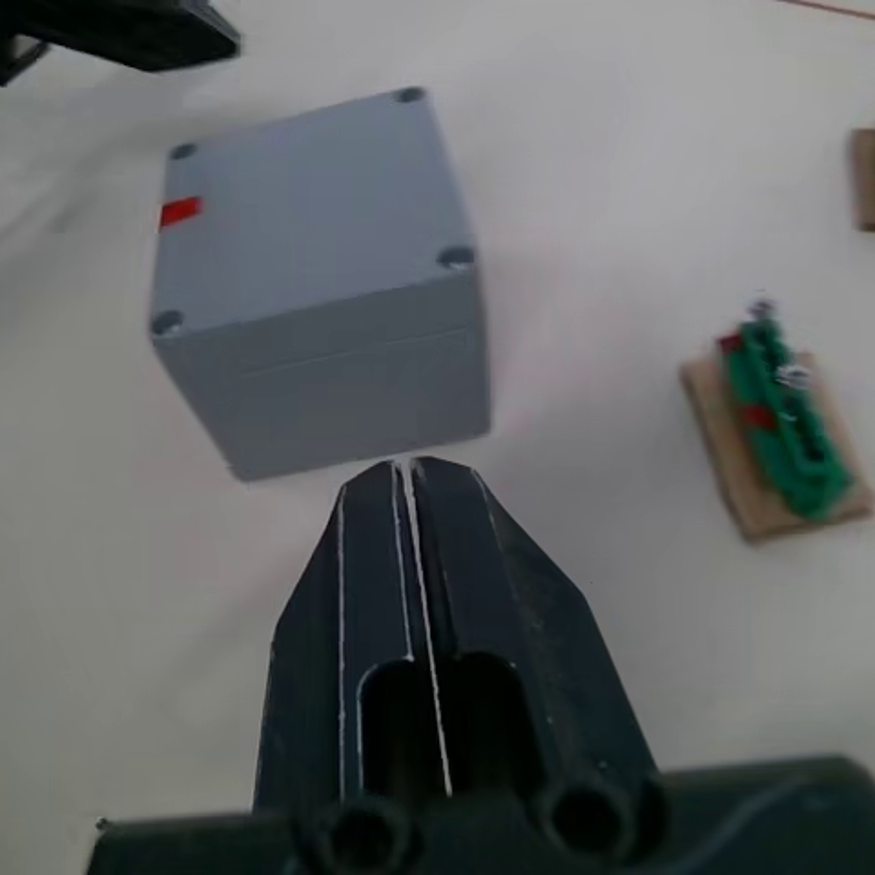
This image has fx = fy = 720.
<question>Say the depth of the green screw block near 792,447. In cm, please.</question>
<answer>14.5</answer>
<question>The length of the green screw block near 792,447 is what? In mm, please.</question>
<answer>46</answer>
